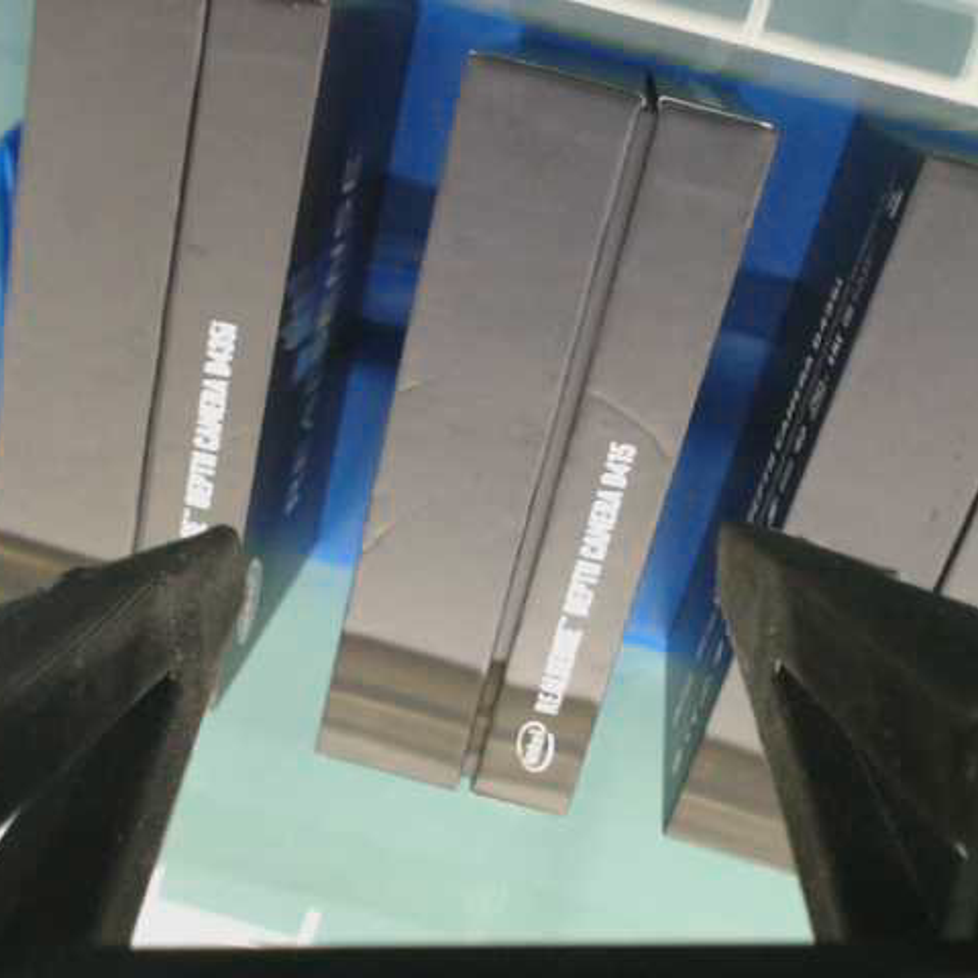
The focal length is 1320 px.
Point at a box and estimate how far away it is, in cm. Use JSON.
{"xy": [708, 157], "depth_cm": 22.2}
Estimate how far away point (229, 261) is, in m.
0.239
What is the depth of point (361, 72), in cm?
25.9
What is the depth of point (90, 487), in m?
0.257
